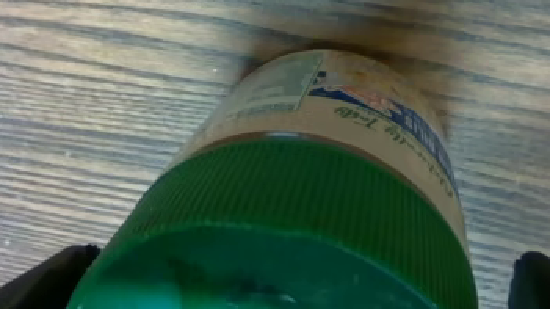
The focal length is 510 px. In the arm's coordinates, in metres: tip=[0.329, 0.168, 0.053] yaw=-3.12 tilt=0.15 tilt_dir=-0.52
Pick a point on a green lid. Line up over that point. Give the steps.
Green lid: pixel (279, 265)
Spot straight below the gripper: (336, 137)
Error right in the image ~ -0.001 m
Error up in the image ~ 0.020 m (measured parallel to the ground, though from here the point appears below the landing spot)
Image right, in the arm's axes = (cos(yaw), sin(yaw)) = (cos(-3.12), sin(-3.12)) = (-1.000, -0.022)
Image up, in the arm's axes = (-sin(yaw), cos(yaw)) = (0.022, -1.000)
Move = error right * image right + error up * image up = -0.001 * (-1.000, -0.022) + 0.020 * (0.022, -1.000) = (0.001, -0.020) m
Target = tip + move = (0.329, 0.168) + (0.001, -0.020) = (0.330, 0.148) m
Length of the move = sqrt(0.001**2 + (-0.020)**2) = 0.02002 m
Lined up before the move (within 0.02 m)? 0.02002 >= 0.02, so no
